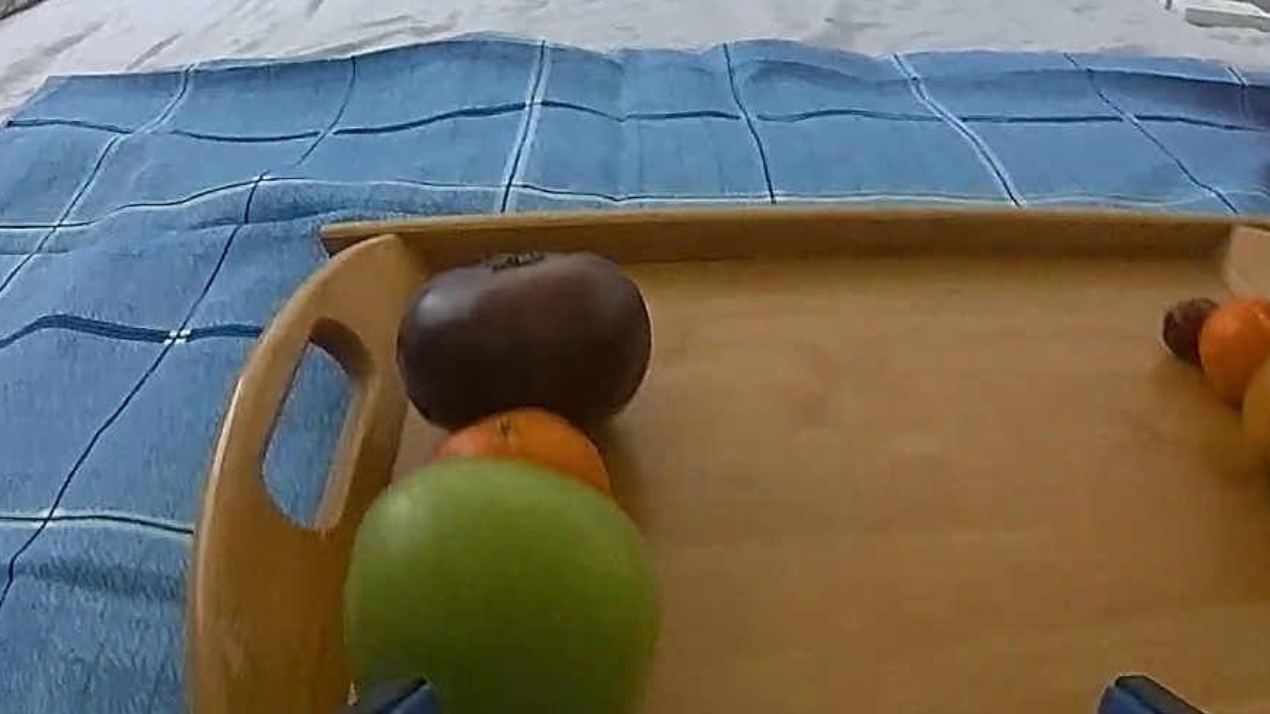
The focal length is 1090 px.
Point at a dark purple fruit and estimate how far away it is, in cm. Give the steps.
Pixel: (525, 340)
Opposite edges: (399, 336), (652, 349)
Span in pixels = sqrt((652 - 399)**2 + (349 - 336)**2) = 253 px
Actual span ~ 6.4 cm
Distance = focal length * actual span / span in pixels = 1090 * 6.4 / 253 = 27.6 cm
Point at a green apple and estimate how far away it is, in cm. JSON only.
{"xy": [500, 621], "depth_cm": 17.1}
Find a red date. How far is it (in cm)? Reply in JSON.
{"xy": [1187, 325], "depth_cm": 33.6}
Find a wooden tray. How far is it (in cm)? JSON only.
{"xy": [900, 525], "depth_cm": 26.9}
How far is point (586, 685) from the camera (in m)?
0.176
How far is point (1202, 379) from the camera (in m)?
0.333
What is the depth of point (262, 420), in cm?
23.9
